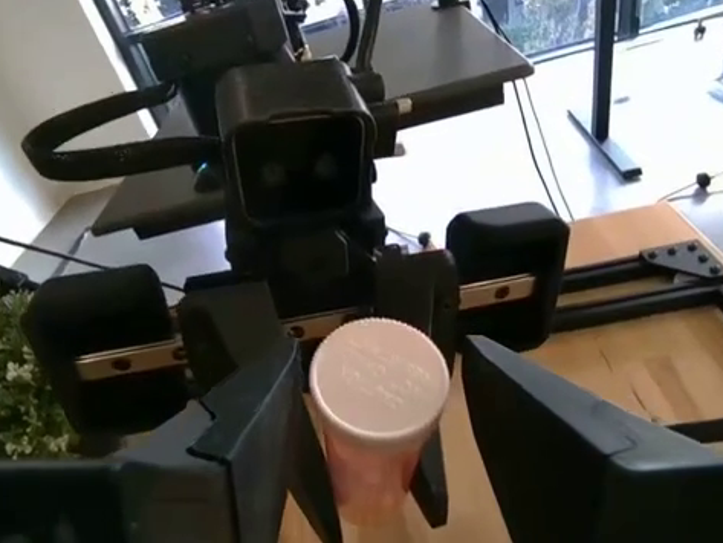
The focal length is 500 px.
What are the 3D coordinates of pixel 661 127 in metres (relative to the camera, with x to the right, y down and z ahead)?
(1.442, -0.694, 2.429)

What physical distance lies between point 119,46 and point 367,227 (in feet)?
11.90

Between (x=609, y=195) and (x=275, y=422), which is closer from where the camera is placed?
(x=275, y=422)

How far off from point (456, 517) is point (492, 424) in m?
0.36

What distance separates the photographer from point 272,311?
15.4 cm

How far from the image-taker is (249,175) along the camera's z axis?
6.41 inches

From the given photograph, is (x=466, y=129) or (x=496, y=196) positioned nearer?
(x=496, y=196)

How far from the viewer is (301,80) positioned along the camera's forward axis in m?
0.17

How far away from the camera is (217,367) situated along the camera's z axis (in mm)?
147

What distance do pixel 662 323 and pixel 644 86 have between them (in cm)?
283.3

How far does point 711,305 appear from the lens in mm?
505

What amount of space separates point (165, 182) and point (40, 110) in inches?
113.84

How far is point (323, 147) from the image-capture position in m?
0.17

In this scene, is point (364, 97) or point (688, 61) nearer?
point (364, 97)

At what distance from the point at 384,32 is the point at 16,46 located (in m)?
2.91

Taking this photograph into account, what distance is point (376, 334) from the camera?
0.10 meters

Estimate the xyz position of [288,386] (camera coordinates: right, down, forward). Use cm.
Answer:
(-1.3, 2.0, 8.6)

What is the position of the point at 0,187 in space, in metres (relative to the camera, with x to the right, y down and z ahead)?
(-2.185, -0.509, 2.891)

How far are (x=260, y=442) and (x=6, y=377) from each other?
42.9cm

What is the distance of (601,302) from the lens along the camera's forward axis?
523 millimetres

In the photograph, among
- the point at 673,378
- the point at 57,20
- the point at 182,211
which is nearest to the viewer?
the point at 673,378

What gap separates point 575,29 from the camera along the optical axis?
3.25 metres

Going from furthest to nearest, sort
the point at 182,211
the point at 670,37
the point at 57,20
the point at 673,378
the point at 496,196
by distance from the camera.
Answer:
the point at 670,37, the point at 57,20, the point at 496,196, the point at 182,211, the point at 673,378
